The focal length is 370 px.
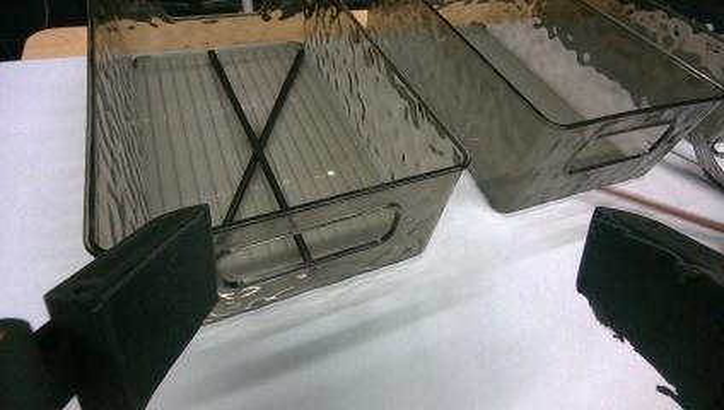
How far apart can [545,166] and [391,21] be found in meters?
0.20

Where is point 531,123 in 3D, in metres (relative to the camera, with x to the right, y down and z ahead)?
(0.094, -0.045, 0.204)

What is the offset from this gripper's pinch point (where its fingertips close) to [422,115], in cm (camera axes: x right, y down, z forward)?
(2.2, -5.5, 8.3)

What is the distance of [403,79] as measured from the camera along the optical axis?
20.5 cm

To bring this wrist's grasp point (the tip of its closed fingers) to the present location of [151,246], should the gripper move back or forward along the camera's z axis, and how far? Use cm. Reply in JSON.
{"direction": "back", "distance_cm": 4.8}

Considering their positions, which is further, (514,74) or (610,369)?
(514,74)

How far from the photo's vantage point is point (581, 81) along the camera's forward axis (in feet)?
1.10

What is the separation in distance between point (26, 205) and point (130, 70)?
0.13 metres

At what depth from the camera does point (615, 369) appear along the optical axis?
195mm

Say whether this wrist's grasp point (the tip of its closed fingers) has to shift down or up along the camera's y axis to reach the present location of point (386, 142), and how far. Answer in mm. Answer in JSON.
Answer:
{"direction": "up", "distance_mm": 49}

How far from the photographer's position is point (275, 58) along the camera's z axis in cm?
33.9

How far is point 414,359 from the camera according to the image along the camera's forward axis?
0.19m

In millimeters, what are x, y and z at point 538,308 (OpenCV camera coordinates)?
(101, 59, 212)

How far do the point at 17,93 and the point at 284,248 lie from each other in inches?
9.60

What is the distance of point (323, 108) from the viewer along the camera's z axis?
299 millimetres

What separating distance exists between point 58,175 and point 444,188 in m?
0.24

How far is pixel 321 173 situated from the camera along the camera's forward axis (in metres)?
0.26

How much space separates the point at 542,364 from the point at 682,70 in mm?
233

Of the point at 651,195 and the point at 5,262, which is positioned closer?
the point at 5,262

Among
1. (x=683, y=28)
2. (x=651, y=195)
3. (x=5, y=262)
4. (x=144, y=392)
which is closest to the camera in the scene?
(x=144, y=392)

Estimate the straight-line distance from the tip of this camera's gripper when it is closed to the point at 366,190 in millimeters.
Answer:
40

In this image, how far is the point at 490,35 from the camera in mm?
420

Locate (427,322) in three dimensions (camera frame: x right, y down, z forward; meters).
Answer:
(0.035, 0.063, 0.200)

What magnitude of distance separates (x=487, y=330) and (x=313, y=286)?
0.10 meters

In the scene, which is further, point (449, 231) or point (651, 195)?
point (651, 195)

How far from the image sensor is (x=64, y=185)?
22.7cm

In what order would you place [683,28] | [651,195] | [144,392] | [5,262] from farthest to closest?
[683,28] > [651,195] > [5,262] > [144,392]
